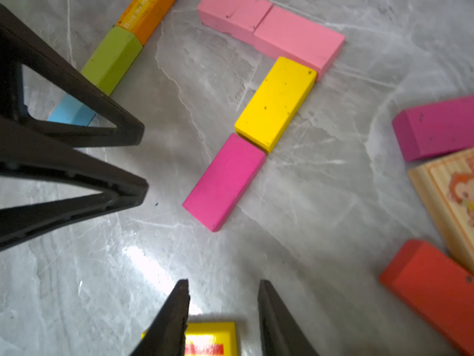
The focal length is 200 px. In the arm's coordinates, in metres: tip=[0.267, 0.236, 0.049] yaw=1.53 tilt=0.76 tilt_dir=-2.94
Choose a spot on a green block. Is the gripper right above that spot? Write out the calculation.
Green block: pixel (117, 51)
Spot straight below the gripper: (238, 276)
Gap right in the image ≈ -0.106 m
Gap up in the image ≈ 0.176 m
Image right, in the arm's axes = (cos(yaw), sin(yaw)) = (cos(1.53), sin(1.53)) = (0.041, 0.999)
Image up, in the arm's axes = (-sin(yaw), cos(yaw)) = (-0.999, 0.041)
Move = gap right × image right + gap up × image up = -0.106 × (0.041, 0.999) + 0.176 × (-0.999, 0.041) = (-0.180, -0.099) m
Goal = tip + move = (0.267, 0.236) + (-0.180, -0.099) = (0.087, 0.137) m
Length of the move = √((-0.180)² + (-0.099)²) = 0.205 m
Lined up (within 0.02 m)? 0.205 ≥ 0.02, so no
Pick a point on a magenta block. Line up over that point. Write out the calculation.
Magenta block: pixel (220, 188)
Spot straight below the gripper: (238, 276)
Gap right in the image ≈ -0.009 m
Gap up in the image ≈ 0.053 m
Image right, in the arm's axes = (cos(yaw), sin(yaw)) = (cos(1.53), sin(1.53)) = (0.041, 0.999)
Image up, in the arm's axes = (-sin(yaw), cos(yaw)) = (-0.999, 0.041)
Move = gap right × image right + gap up × image up = -0.009 × (0.041, 0.999) + 0.053 × (-0.999, 0.041) = (-0.053, -0.007) m
Goal = tip + move = (0.267, 0.236) + (-0.053, -0.007) = (0.214, 0.229) m
Length of the move = √((-0.053)² + (-0.007)²) = 0.053 m
Already lined up (within 0.02 m)? 0.053 ≥ 0.02, so no
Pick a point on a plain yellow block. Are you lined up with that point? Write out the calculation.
Plain yellow block: pixel (270, 111)
Spot straight below the gripper: (238, 276)
Gap right in the image ≈ 0.026 m
Gap up in the image ≈ 0.102 m
Image right, in the arm's axes = (cos(yaw), sin(yaw)) = (cos(1.53), sin(1.53)) = (0.041, 0.999)
Image up, in the arm's axes = (-sin(yaw), cos(yaw)) = (-0.999, 0.041)
Move = gap right × image right + gap up × image up = 0.026 × (0.041, 0.999) + 0.102 × (-0.999, 0.041) = (-0.101, 0.030) m
Goal = tip + move = (0.267, 0.236) + (-0.101, 0.030) = (0.166, 0.266) m
Length of the move = √((-0.101)² + 0.030²) = 0.105 m
Lined up (within 0.02 m)? 0.105 ≥ 0.02, so no
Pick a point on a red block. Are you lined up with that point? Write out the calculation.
Red block: pixel (453, 300)
Spot straight below the gripper: (238, 276)
Gap right in the image ≈ 0.107 m
Gap up in the image ≈ -0.004 m
Image right, in the arm's axes = (cos(yaw), sin(yaw)) = (cos(1.53), sin(1.53)) = (0.041, 0.999)
Image up, in the arm's axes = (-sin(yaw), cos(yaw)) = (-0.999, 0.041)
Move = gap right × image right + gap up × image up = 0.107 × (0.041, 0.999) + (-0.004) × (-0.999, 0.041) = (0.008, 0.107) m
Goal = tip + move = (0.267, 0.236) + (0.008, 0.107) = (0.275, 0.343) m
Length of the move = √(0.008² + 0.107²) = 0.107 m
Lined up (within 0.02 m)? 0.107 ≥ 0.02, so no
